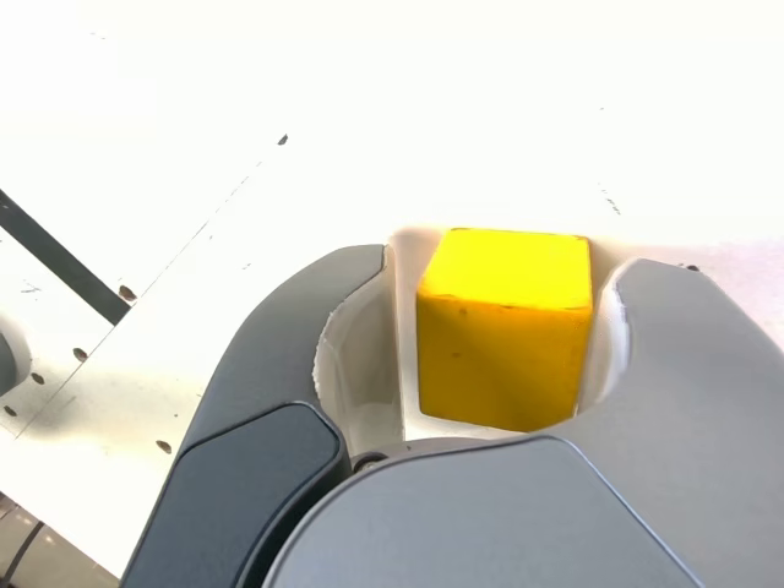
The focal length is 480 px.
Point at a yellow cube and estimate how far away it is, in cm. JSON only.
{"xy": [505, 328], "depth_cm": 10.9}
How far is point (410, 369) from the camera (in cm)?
18.1
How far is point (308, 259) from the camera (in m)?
0.169
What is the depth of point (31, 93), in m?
0.167
